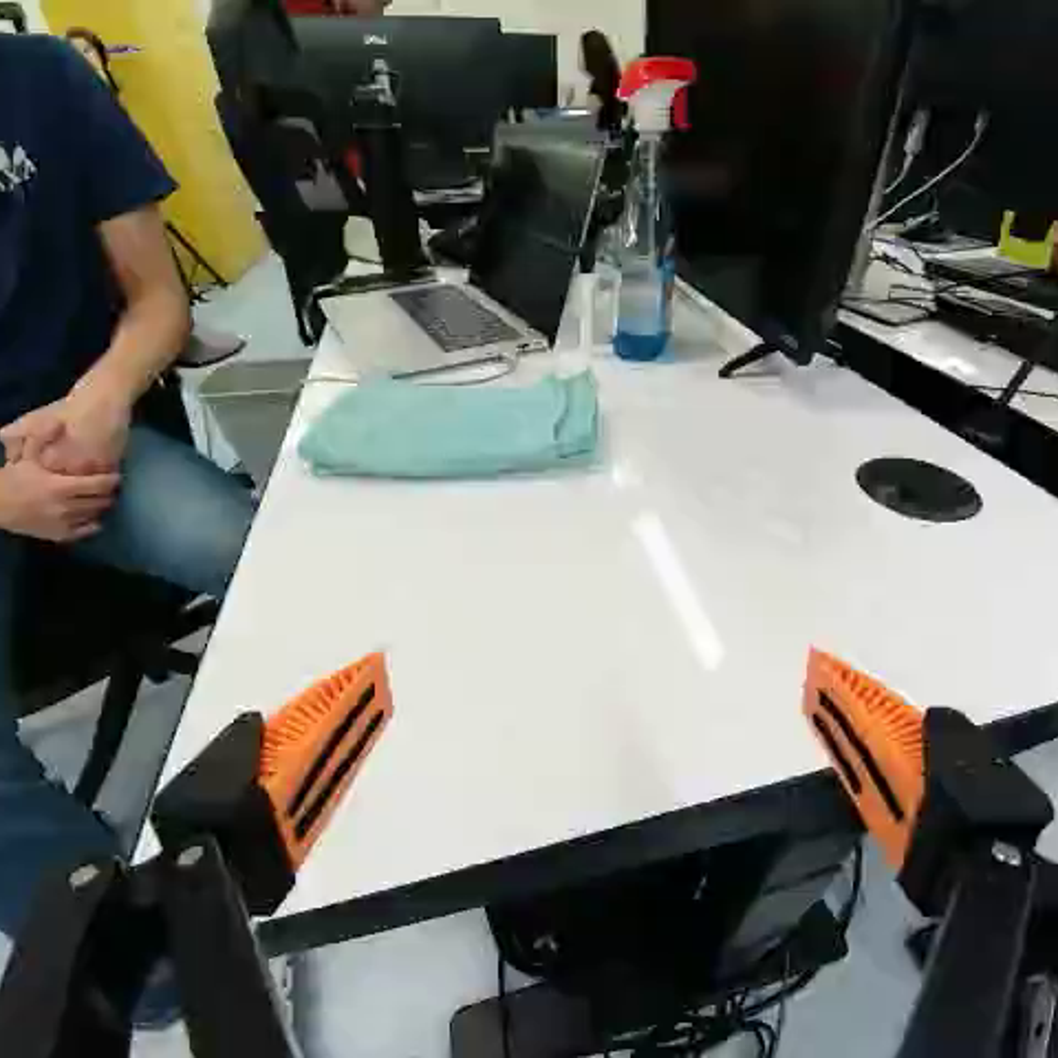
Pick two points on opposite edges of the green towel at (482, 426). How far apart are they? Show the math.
True span ≈ 23.7 cm
Edge pixels: (306, 432), (595, 423)
Span in pixels = √((595 - 306)² + (432 - 423)²) = 289 px
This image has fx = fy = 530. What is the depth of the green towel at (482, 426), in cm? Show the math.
Depth = focal length × true span / span in pixels = 530 × 23.7 / 289 = 43.5 cm
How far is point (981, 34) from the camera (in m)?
0.531
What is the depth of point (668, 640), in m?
0.286
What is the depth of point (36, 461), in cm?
60.1
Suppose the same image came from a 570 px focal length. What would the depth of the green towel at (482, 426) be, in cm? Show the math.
Depth = focal length × true span / span in pixels = 570 × 23.7 / 289 = 46.7 cm
